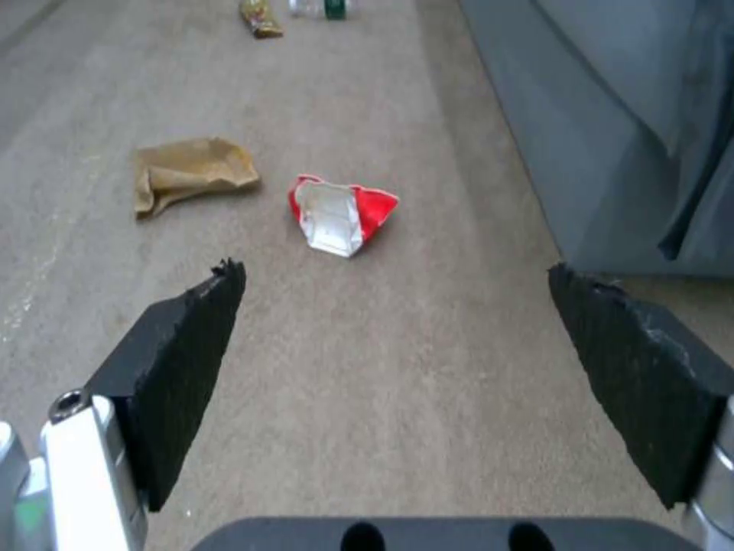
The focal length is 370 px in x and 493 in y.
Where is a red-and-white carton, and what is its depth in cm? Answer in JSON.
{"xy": [340, 214], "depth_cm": 49.9}
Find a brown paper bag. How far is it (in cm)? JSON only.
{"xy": [192, 172], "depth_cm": 54.7}
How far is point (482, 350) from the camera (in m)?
0.442
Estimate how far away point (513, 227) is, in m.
0.559
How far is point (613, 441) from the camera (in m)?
0.386
